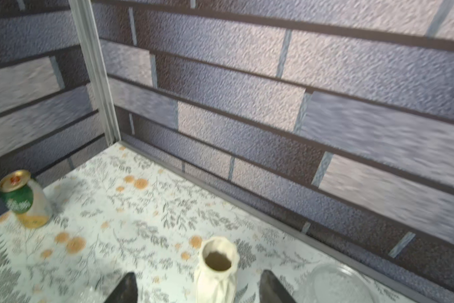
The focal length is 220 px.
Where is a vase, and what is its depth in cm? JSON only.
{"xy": [214, 284], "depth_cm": 28.4}
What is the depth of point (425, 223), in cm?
37.6
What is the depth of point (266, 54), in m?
0.396
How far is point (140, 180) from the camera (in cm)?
61.0
